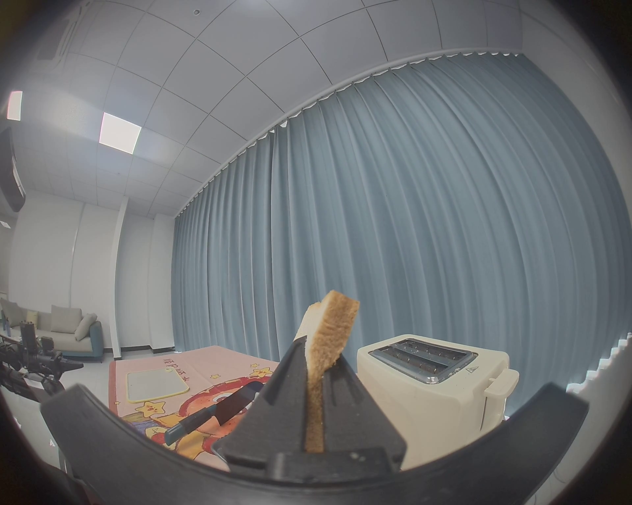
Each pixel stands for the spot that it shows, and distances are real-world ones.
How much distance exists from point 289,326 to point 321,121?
1.756 meters

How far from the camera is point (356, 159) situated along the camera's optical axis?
108.3cm

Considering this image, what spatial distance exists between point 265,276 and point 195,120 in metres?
1.867

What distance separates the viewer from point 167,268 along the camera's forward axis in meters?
2.804

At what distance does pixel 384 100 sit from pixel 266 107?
3.877 feet

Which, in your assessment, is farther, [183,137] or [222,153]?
[222,153]

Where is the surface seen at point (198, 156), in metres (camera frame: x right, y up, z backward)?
(-1.583, 1.287, -1.828)

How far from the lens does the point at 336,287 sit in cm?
104.9

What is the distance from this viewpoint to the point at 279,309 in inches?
47.47

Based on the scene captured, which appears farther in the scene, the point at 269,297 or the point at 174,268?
the point at 174,268

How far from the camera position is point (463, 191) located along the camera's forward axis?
736 mm

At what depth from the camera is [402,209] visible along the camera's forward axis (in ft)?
2.964

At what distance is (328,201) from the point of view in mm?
1173

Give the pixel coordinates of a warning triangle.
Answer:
(472, 370)

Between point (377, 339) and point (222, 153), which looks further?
point (222, 153)

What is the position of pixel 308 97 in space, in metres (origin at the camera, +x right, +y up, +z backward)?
(-0.083, 1.594, -1.378)

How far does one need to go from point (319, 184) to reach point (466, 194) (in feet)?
3.159

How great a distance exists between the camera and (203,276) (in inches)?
77.63
